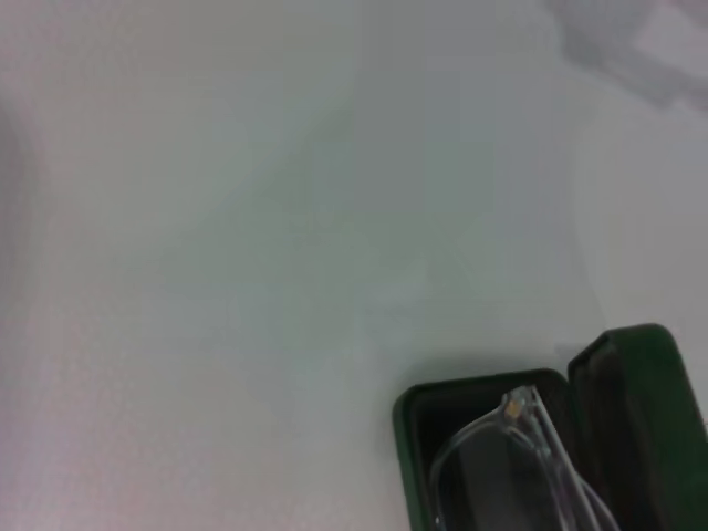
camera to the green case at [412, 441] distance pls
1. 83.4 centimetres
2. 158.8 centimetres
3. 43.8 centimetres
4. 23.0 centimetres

4.

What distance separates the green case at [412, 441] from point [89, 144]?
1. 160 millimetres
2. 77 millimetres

1.

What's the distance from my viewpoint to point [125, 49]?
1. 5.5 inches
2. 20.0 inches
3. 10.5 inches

3.

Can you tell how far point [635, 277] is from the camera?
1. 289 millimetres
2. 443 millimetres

1.

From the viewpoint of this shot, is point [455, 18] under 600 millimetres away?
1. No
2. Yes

2.

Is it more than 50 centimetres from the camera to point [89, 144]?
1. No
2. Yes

1.

